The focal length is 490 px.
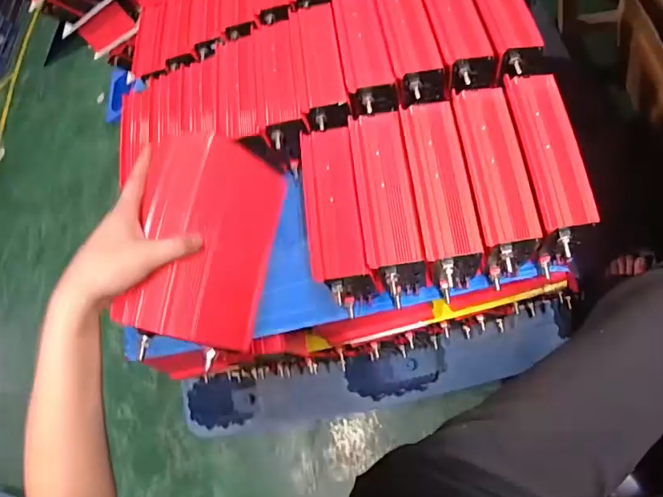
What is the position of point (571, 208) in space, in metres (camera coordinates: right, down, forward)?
(0.263, -0.045, 0.497)

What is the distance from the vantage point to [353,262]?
0.59 meters

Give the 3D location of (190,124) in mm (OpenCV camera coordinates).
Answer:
(-227, -193, 743)

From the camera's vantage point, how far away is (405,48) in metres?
0.63

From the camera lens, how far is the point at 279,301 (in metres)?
0.78

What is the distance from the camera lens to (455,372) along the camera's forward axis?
95.2cm

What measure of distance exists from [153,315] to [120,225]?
0.299 ft

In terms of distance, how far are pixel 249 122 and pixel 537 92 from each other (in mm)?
402

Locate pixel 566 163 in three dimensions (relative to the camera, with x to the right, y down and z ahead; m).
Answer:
(0.264, -0.098, 0.507)

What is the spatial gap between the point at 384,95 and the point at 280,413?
2.697 feet

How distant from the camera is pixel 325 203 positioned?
2.024ft

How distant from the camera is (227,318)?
50.9 cm

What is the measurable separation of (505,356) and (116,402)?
124.7 centimetres

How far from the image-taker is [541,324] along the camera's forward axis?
0.90 meters

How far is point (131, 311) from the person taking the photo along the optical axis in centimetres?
45.3

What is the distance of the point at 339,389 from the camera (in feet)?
3.79
